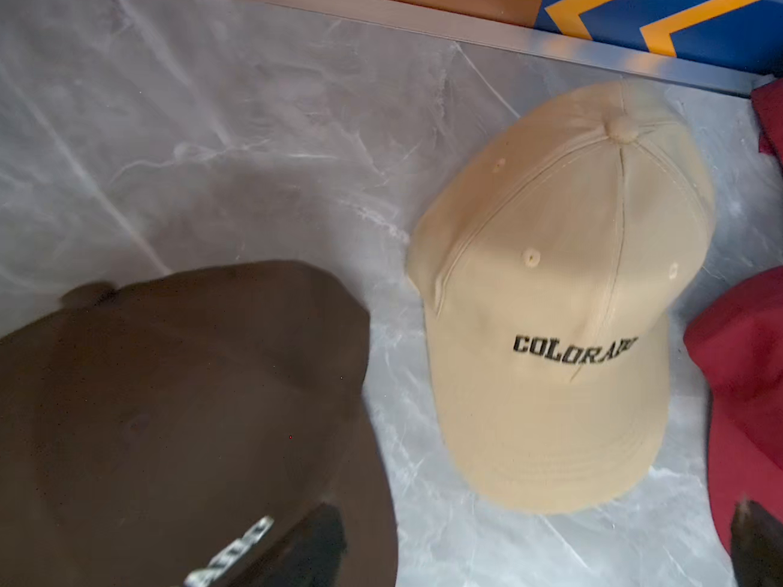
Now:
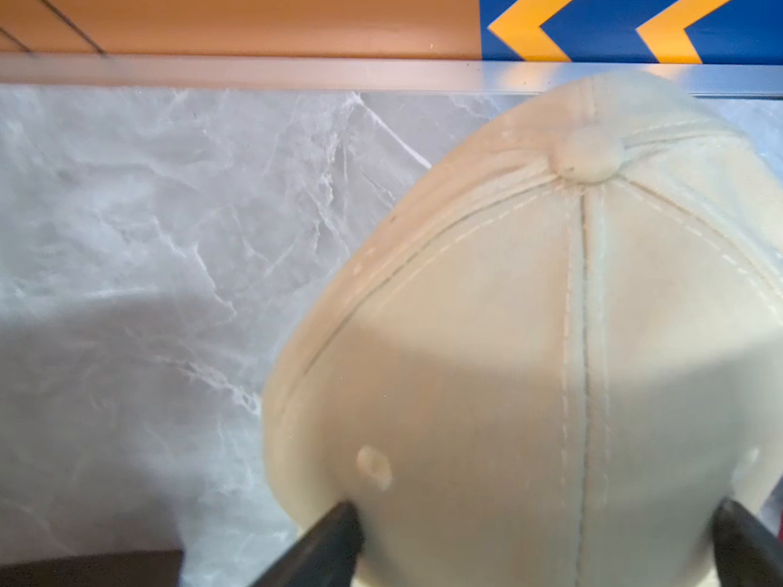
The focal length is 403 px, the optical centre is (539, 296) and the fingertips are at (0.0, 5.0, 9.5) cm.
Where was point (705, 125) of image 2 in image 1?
[672, 118]
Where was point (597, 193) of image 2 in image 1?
[626, 148]
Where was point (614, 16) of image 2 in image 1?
[628, 17]
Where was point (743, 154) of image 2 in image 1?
[686, 136]
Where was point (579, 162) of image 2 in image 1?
[621, 134]
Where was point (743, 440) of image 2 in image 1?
[672, 259]
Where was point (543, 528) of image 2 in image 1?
[597, 288]
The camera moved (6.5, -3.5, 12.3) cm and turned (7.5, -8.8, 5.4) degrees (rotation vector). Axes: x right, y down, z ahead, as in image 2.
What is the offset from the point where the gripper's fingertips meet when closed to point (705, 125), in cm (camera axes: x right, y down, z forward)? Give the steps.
Same point in image 1: (672, 118)
Lens distortion: small, but non-square pixels can throw off triangulation
Estimated depth: about 10.7 cm
Right of the camera: about 4.4 cm
Down from the camera: about -4.3 cm
Offset = (right, down, depth) - fingertips = (4.4, -4.3, 10.7) - (0.0, 5.0, 9.5) = (4.4, -9.3, 1.2) cm
Is that point where the fingertips would close? no
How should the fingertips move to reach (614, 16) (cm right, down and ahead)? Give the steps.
Same point in image 1: (628, 17)
Lens distortion: small, but non-square pixels can throw off triangulation
Estimated depth: about 21.8 cm
Right of the camera: about 4.1 cm
Down from the camera: about -14.2 cm
Offset = (right, down, depth) - fingertips = (4.1, -14.2, 21.8) - (0.0, 5.0, 9.5) = (4.1, -19.2, 12.3) cm
Is that point where the fingertips would close? no
